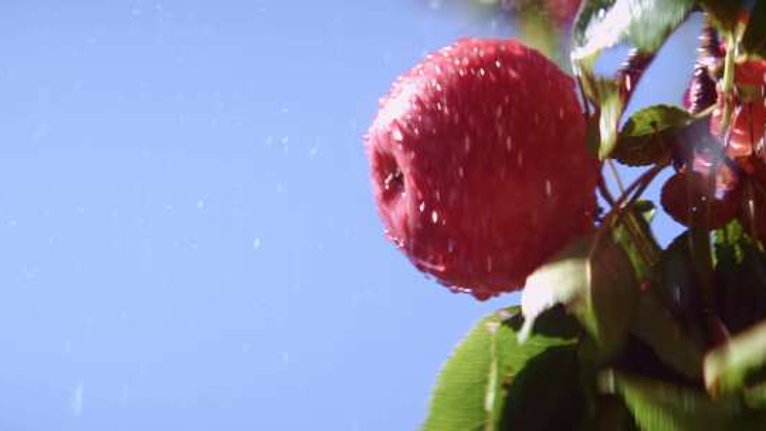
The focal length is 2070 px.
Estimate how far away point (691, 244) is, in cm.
57.8
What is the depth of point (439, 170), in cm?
62.5
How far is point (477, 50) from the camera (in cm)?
64.1
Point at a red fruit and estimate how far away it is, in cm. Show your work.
Position in the image: (483, 165)
Edges: (480, 40), (483, 298)
Size in pixels = sqrt((483 - 480)^2 + (298 - 40)^2) = 258 px
Actual size: about 7.7 cm
Distance = focal length * actual size / size in pixels = 2070 * 7.7 / 258 = 61.8 cm
